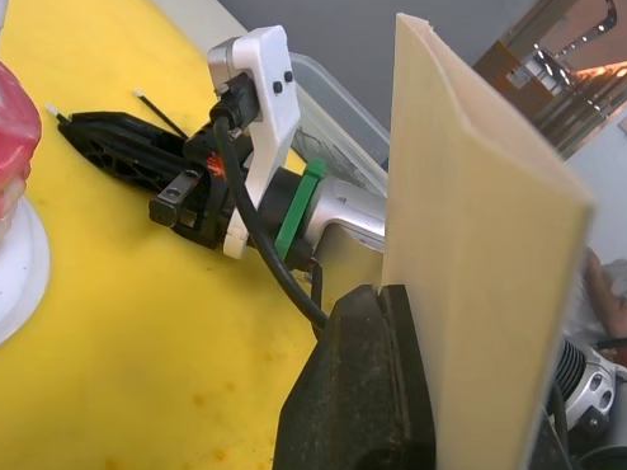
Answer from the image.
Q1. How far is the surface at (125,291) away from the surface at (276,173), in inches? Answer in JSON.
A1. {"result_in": 4}

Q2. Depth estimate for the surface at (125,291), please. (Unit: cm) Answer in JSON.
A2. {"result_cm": 23}

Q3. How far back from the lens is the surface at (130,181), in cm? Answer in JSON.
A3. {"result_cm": 28}

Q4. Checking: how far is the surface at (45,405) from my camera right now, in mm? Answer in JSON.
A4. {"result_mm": 171}

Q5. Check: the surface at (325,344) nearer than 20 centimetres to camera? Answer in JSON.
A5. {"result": true}

